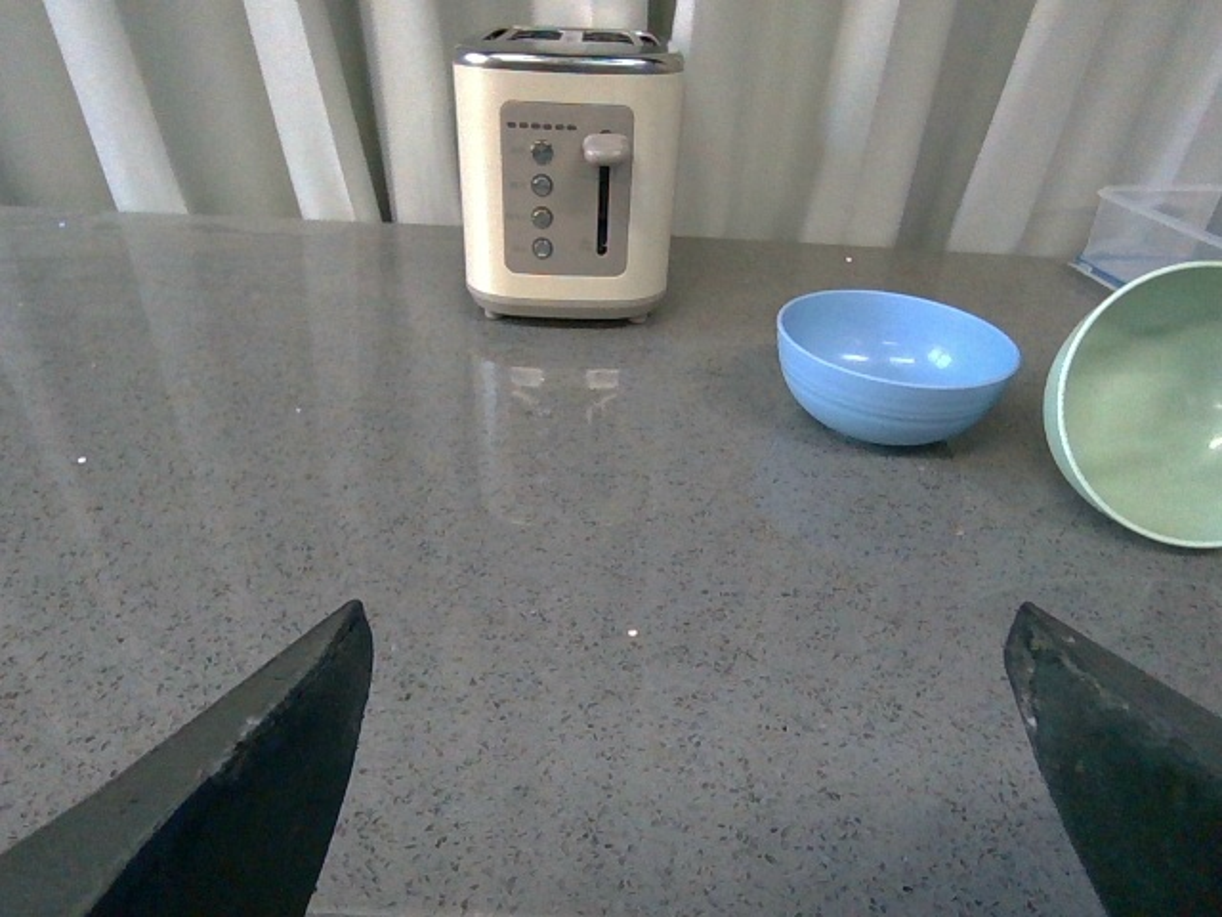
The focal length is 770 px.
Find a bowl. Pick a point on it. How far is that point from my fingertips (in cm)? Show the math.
Where the fingertips would meet: pixel (677, 630), depth ≈ 10.2 cm
Bowl: pixel (919, 344), depth ≈ 48.1 cm
Forward = object depth - fingertip depth = 48.1 - 10.2 = 37.9 cm
Right of the fingertips ≈ 18.7 cm
Down from the fingertips ≈ -10.0 cm
Distance = sqrt(forward^2 + right^2 + down^2) = sqrt(37.9^2 + 18.7^2 + (-10.0)^2) = 43.4 cm
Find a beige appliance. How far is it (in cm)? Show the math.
Location: (566, 109)
Opposite edges: (460, 170), (673, 175)
Apparent size = sqrt((673 - 460)^2 + (175 - 170)^2) = 213 px
True size ≈ 14.2 cm
Depth = focal length * true size / apparent size = 770 * 14.2 / 213 = 51.3 cm
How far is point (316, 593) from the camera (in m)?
0.318
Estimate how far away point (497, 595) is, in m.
0.322
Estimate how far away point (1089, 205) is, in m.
0.771
